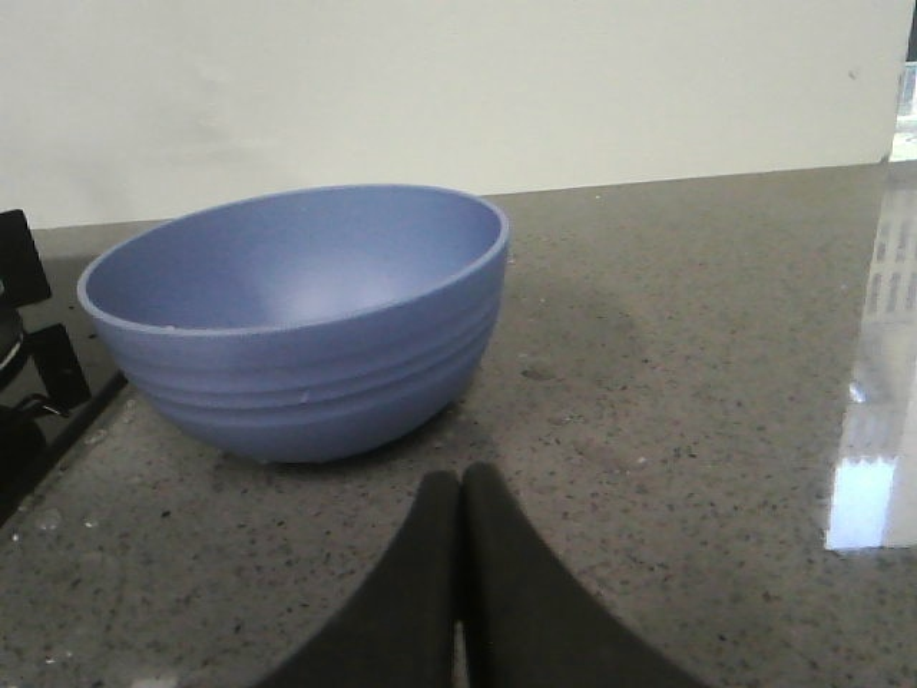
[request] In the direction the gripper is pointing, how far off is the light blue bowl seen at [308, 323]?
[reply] 77 millimetres
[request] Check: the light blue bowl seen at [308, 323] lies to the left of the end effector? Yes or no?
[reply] Yes
